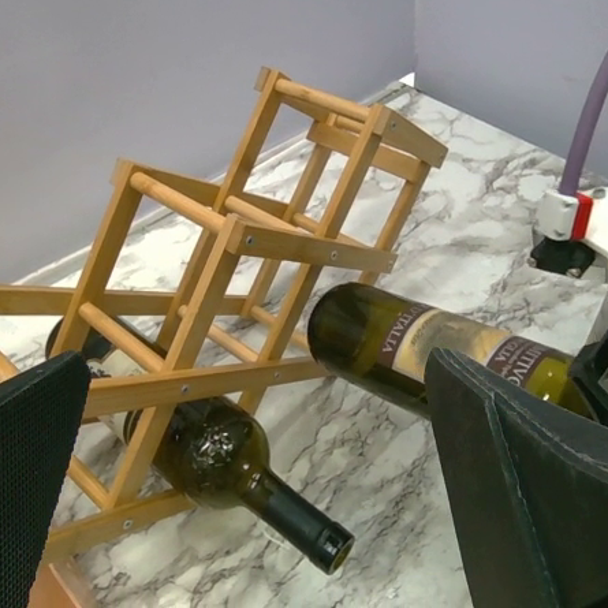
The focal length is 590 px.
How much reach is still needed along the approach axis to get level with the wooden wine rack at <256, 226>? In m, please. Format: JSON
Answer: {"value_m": 0.180}
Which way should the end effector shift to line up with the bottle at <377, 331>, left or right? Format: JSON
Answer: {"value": "right"}
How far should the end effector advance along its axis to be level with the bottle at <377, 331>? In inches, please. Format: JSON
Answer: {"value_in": 6.2}
